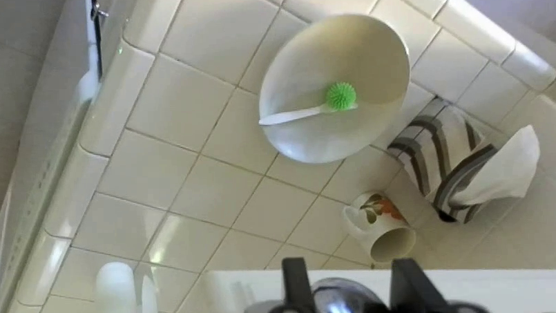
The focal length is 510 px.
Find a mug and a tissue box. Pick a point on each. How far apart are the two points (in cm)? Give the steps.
Mug: pixel (378, 220), depth: about 81.0 cm
Tissue box: pixel (430, 150), depth: about 73.9 cm
Offset across the image: about 11.5 cm
Depth offset = 81.0 - 73.9 = 7.1 cm
Distance = sqrt(offset across the image^2 + depth offset^2) = sqrt(11.5^2 + 7.1^2) = 13.5 cm
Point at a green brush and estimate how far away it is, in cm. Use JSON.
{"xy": [340, 97], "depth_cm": 69.4}
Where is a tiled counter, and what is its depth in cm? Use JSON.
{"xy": [141, 164], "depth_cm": 71.0}
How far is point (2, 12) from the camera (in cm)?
137.8
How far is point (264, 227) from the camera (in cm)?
85.5
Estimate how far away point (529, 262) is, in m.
0.769
